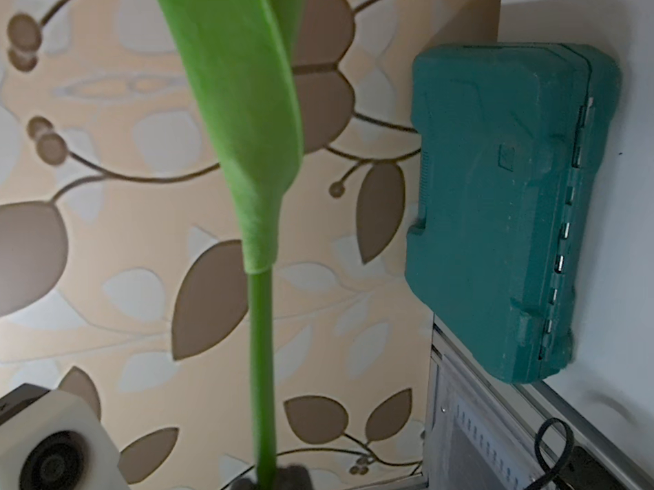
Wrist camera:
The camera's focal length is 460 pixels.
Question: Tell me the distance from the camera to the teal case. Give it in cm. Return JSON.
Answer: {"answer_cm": 32.3}

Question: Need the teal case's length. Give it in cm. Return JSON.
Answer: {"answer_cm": 23.8}

